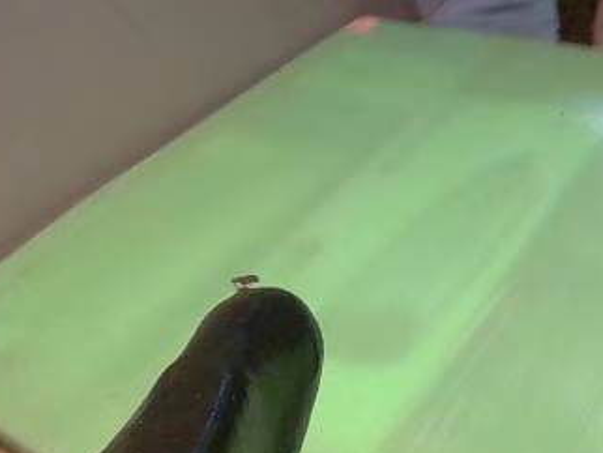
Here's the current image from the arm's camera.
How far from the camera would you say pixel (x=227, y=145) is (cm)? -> about 56 centimeters
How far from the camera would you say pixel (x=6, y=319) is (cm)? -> about 45 centimeters
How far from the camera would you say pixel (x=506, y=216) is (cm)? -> about 43 centimeters
